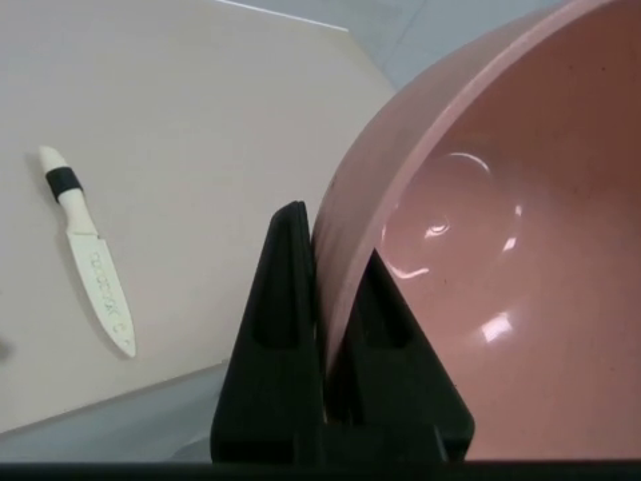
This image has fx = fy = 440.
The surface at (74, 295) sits 31.1 centimeters from the camera.
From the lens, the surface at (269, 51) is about 75.0 centimeters away.
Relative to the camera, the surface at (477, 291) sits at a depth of 17.4 centimeters.
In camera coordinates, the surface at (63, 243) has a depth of 33.3 centimeters.
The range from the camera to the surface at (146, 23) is 61.3 centimeters.
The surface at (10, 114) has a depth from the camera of 38.9 centimeters.
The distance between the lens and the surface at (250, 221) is 45.5 centimeters.
